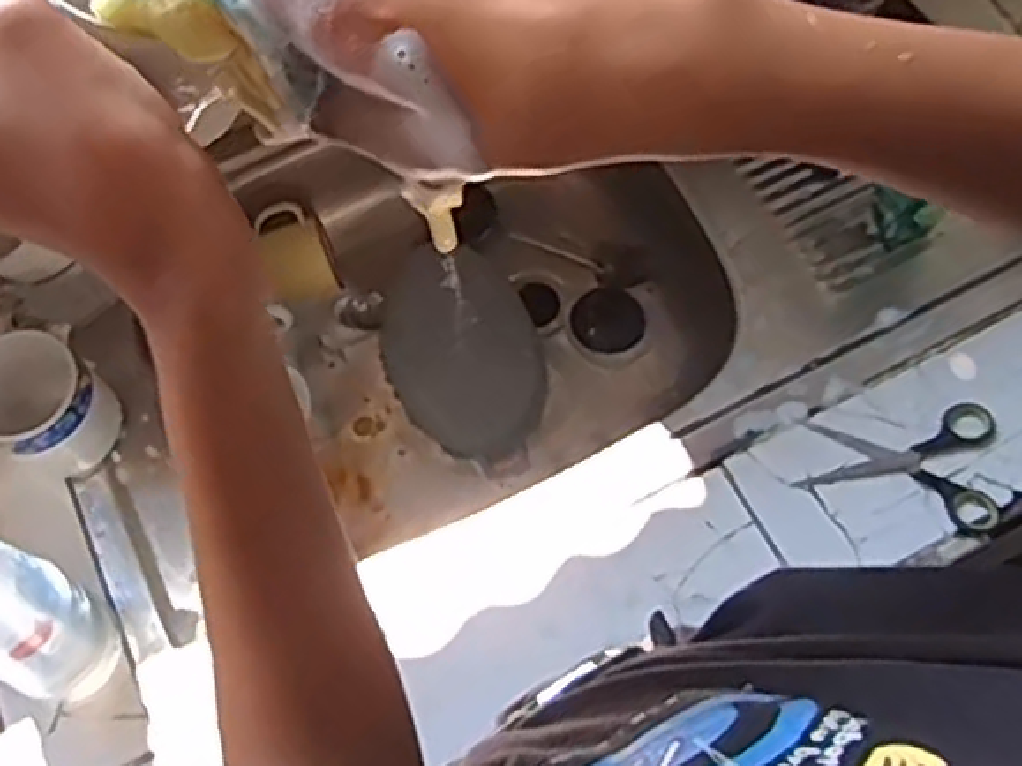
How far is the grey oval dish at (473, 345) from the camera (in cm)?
92.1
